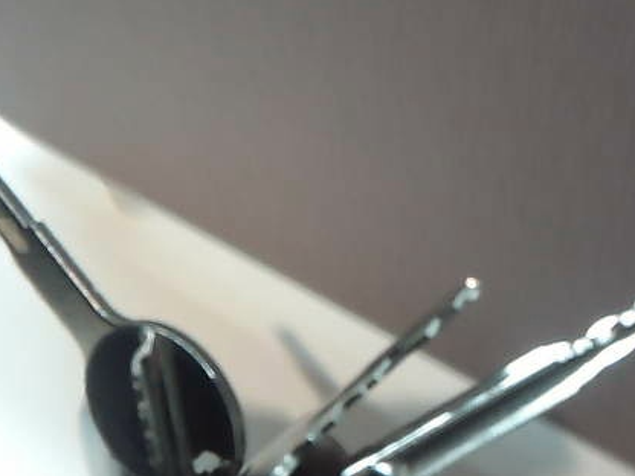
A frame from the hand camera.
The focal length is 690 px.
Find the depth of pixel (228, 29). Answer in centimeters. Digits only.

20.4

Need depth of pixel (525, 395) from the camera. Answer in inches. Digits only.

4.4

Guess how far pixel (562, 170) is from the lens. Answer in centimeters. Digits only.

17.8

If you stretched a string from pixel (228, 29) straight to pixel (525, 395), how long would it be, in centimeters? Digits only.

13.9

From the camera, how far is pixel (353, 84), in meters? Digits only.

0.193

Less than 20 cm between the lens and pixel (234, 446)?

yes

